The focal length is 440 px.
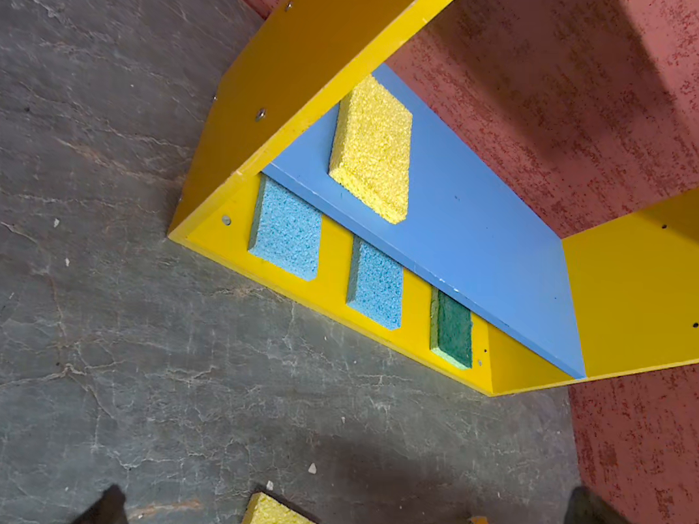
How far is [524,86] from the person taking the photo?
2.066 feet

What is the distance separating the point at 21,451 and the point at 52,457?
0.018 metres

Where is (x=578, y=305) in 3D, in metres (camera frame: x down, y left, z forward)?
(0.057, -0.315, 0.608)

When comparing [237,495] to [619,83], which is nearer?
[237,495]

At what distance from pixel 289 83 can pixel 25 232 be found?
21.1cm

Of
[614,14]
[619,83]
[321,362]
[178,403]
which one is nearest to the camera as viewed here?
[178,403]

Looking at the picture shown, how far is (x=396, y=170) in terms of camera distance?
373 millimetres

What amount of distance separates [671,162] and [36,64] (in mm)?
843

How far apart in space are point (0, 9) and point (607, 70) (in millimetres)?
673

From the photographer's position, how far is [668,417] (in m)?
0.782

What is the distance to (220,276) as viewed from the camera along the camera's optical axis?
407 mm

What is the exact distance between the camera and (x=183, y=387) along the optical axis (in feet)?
1.157

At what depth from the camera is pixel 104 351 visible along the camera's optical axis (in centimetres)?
32.1

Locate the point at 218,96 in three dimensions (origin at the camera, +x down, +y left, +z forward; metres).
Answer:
(-0.161, 0.136, 0.456)

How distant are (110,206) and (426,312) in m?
0.394

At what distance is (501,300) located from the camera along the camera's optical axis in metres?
0.465

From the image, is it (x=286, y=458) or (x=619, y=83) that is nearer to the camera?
(x=286, y=458)

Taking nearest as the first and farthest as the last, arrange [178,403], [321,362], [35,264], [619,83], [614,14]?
[35,264], [178,403], [321,362], [614,14], [619,83]

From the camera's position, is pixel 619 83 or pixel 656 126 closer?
pixel 619 83

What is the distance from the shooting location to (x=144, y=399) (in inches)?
13.01

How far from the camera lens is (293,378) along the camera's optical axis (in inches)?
16.85

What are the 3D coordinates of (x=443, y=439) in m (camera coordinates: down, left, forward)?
(0.210, -0.119, 0.555)

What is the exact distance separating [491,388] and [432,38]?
18.47 inches
